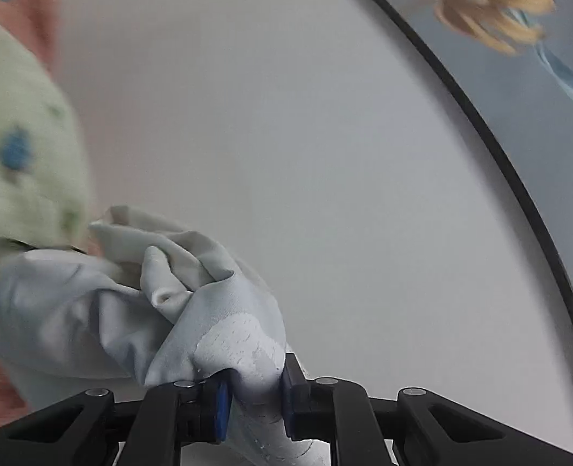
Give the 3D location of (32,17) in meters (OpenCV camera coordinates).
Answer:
(-0.494, -0.453, 0.606)

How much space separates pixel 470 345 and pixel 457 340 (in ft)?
0.065

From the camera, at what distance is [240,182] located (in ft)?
2.216

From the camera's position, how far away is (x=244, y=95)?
2.449 feet

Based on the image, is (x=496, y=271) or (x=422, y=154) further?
(x=422, y=154)

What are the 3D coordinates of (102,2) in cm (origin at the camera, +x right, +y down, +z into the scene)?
(-53.0, -71.0, 97.6)

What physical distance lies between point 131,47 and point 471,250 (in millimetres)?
909

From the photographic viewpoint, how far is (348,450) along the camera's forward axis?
0.067m

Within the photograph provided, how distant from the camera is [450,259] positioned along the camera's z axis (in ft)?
1.811

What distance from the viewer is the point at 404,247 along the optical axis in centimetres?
57.4

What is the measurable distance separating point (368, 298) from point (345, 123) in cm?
30.3

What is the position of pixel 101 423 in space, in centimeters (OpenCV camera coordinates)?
(-4.1, 4.2, 7.6)

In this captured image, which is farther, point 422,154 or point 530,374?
point 422,154

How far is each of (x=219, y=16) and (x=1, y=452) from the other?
0.997 meters

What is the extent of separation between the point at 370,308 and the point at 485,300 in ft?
0.558

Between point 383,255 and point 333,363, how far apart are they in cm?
17.1

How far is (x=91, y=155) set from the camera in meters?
0.793

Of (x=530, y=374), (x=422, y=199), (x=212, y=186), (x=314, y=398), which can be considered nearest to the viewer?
(x=314, y=398)

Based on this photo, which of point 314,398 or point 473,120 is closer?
point 314,398

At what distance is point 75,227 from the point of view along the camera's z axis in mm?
480

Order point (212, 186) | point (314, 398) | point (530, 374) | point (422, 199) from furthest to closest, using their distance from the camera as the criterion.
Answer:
1. point (212, 186)
2. point (422, 199)
3. point (530, 374)
4. point (314, 398)

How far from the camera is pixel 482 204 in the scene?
569mm

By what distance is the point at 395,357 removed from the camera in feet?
1.711
